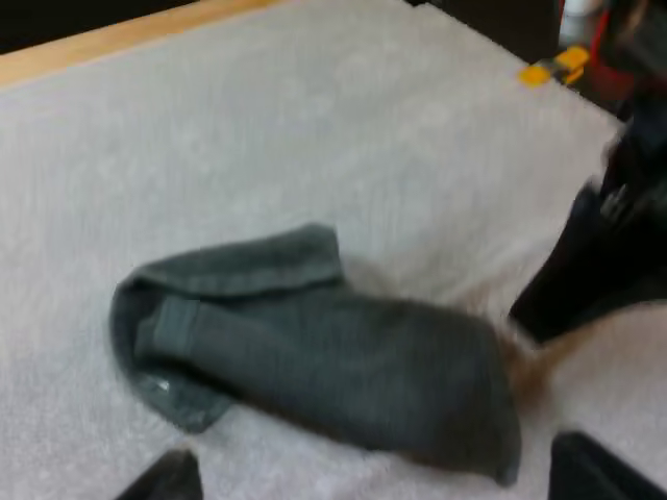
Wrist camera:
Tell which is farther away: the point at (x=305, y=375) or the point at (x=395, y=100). The point at (x=395, y=100)
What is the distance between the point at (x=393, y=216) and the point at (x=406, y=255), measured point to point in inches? Roughly 1.4 inches
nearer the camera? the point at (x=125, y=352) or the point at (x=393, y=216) The point at (x=125, y=352)
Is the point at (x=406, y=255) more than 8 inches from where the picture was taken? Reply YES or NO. YES
